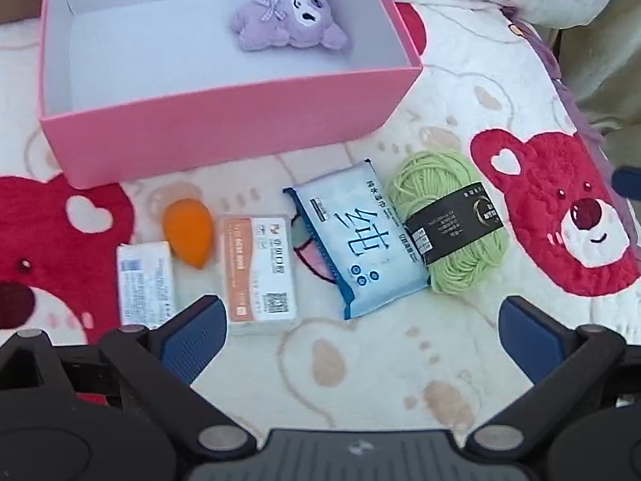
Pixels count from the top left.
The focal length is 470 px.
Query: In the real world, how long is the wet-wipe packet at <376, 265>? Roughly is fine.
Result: 12 cm end to end.
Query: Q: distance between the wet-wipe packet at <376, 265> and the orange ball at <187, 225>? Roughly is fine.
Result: That's roughly 15 cm.
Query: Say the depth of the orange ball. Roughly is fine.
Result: Maybe 33 cm.
